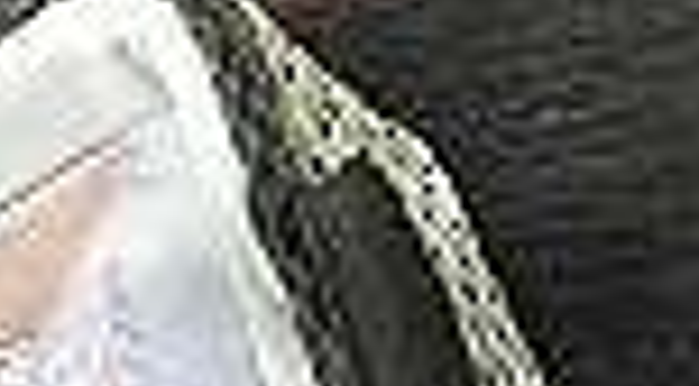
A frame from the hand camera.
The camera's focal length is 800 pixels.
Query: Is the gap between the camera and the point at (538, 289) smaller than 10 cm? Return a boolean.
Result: False
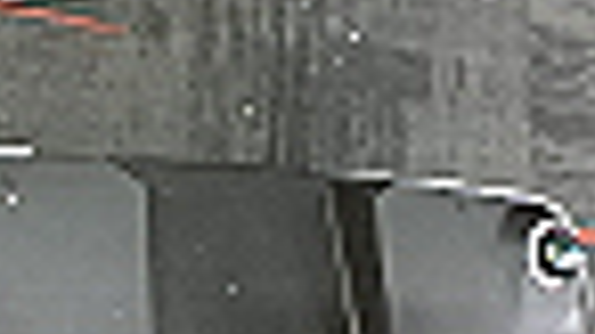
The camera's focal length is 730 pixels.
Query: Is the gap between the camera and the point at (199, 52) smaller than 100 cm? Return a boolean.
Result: True
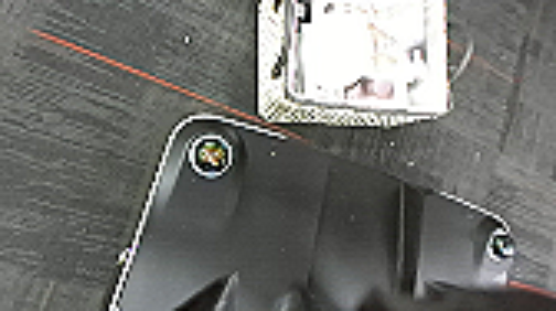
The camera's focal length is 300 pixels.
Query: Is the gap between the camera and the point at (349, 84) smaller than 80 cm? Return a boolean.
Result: True
